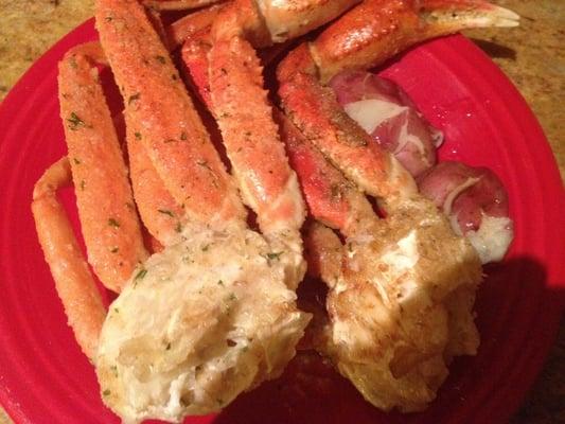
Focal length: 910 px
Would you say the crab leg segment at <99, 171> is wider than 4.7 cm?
No
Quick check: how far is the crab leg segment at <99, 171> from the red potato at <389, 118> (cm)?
Around 13.0 cm
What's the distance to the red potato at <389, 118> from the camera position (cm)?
Around 40.7 cm
